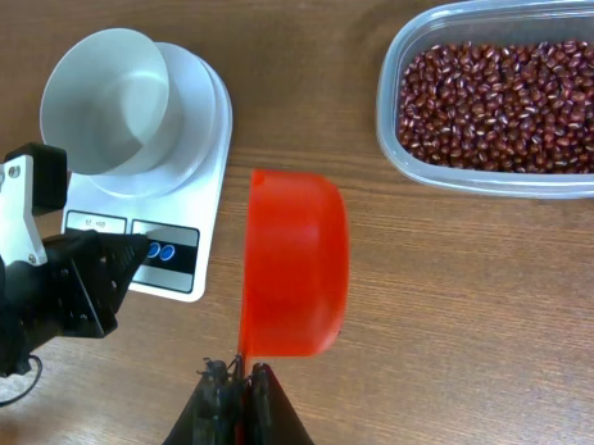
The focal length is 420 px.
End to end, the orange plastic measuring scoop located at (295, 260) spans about 4.5 centimetres.
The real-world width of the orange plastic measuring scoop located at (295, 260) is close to 2.4 centimetres.
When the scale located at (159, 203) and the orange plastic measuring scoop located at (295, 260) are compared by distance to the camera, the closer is the orange plastic measuring scoop.
